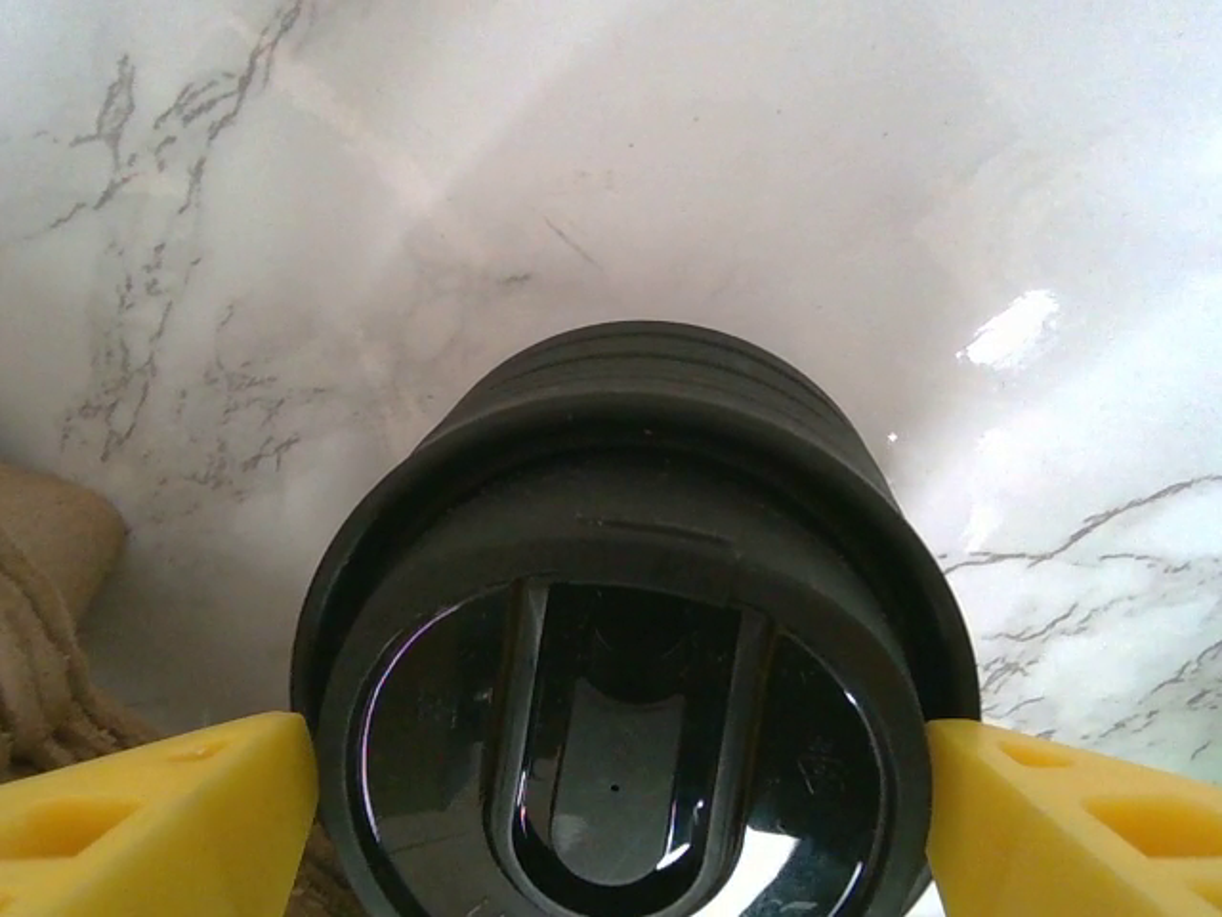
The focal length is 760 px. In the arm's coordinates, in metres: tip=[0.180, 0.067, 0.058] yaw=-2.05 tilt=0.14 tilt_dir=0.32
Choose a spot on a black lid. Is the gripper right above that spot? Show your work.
Black lid: at (631, 633)
Where the gripper would land: (614, 750)
Gap right in the image ≈ 0.003 m
Gap up in the image ≈ 0.020 m
Image right, in the arm's axes = (cos(yaw), sin(yaw)) = (cos(-2.05), sin(-2.05)) = (-0.461, -0.887)
Image up, in the arm's axes = (-sin(yaw), cos(yaw)) = (0.887, -0.461)
Move = gap right · image right + gap up · image up = 0.003 · (-0.461, -0.887) + 0.020 · (0.887, -0.461) = (0.016, -0.012) m
Target = tip + move = (0.180, 0.067) + (0.016, -0.012) = (0.196, 0.055) m
Length of the move = √(0.016² + (-0.012)²) = 0.02000 m
Lined up (within 0.02 m)? 0.02000 ≥ 0.02, so no
